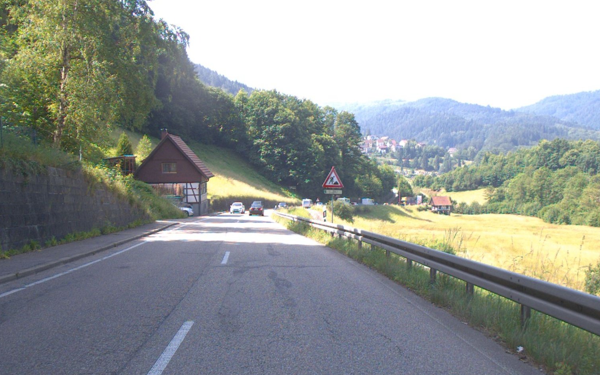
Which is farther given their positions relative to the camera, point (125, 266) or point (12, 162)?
point (12, 162)

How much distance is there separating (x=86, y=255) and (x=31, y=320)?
9948 mm

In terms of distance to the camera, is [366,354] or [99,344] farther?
[99,344]

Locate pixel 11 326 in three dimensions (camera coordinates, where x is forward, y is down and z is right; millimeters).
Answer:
(7895, 1634, -3558)

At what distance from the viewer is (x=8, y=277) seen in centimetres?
1210

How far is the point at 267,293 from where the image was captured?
1078 centimetres

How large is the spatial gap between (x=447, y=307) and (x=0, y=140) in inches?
540

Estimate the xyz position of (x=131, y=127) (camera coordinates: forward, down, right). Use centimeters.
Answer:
(3519, -310, -920)

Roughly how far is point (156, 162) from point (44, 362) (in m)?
64.7

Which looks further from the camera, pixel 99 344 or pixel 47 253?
pixel 47 253

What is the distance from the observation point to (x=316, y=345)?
6.86 metres

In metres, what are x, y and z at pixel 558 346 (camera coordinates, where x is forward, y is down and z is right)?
(6.12, 1.45, 2.47)

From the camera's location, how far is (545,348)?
6229 millimetres

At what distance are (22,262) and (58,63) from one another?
73.7 feet

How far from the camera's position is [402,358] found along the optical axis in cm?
625

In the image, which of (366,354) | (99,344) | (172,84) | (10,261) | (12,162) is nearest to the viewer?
(366,354)

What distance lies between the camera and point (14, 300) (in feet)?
32.4

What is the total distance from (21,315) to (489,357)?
5.99 metres

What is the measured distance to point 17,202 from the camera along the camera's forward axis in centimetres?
1736

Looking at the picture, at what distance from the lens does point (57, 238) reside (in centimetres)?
2007

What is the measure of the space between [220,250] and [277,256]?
2.70 m

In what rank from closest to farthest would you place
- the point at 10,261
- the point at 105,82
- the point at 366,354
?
the point at 366,354 < the point at 10,261 < the point at 105,82

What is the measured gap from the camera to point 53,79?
126 feet
